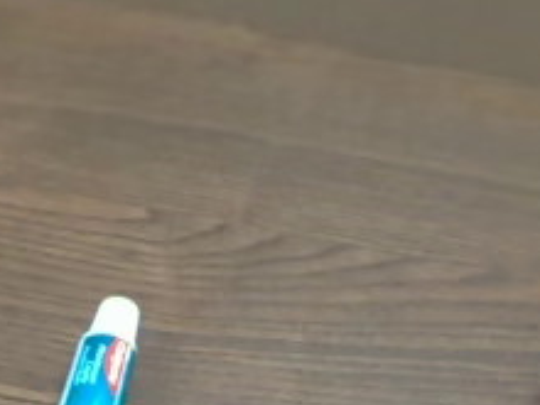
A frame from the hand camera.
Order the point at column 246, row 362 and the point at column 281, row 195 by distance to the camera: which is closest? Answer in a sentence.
Of the point at column 246, row 362 and the point at column 281, row 195, the lower depth value goes to the point at column 246, row 362.

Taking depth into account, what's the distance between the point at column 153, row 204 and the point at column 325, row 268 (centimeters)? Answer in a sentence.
Between the point at column 153, row 204 and the point at column 325, row 268, the distance is 9.4 cm.

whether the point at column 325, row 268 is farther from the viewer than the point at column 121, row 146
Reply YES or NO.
NO

